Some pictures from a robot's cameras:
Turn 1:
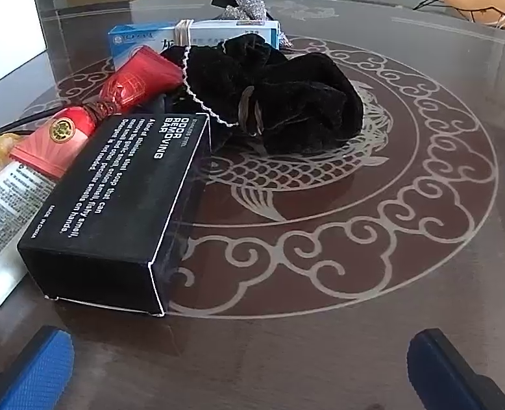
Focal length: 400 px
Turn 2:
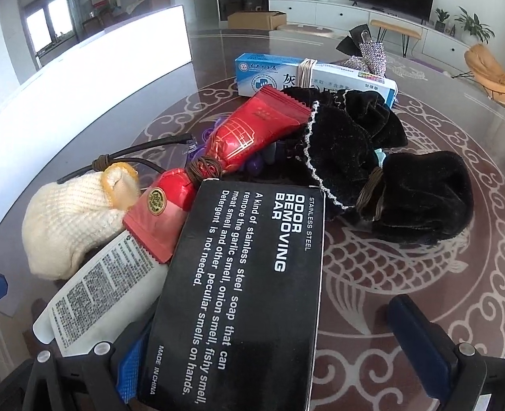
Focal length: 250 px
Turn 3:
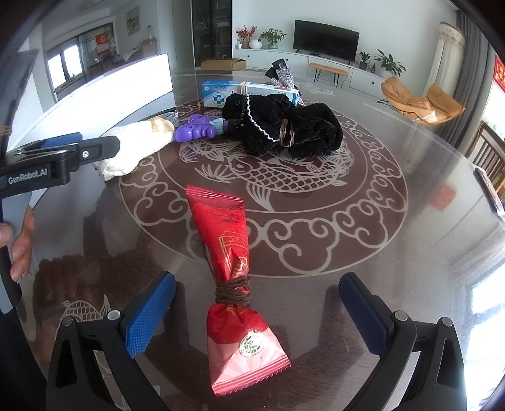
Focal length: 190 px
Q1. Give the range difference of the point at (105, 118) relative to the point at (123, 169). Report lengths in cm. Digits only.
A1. 7

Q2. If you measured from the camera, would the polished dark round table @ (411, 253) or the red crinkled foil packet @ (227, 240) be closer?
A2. red crinkled foil packet

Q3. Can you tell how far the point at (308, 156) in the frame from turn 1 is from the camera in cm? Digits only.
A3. 23

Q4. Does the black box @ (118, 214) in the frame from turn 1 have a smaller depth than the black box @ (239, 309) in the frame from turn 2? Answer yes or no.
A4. no

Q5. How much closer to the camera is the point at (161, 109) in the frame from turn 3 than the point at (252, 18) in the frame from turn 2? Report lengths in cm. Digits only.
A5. 193

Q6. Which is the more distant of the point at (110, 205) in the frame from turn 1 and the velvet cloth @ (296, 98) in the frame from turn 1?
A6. velvet cloth @ (296, 98) in the frame from turn 1

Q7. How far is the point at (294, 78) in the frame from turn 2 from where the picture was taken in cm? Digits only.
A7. 19

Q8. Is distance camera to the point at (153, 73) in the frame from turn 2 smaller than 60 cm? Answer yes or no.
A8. yes

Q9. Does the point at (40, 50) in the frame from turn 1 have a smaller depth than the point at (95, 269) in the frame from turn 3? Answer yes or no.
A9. no

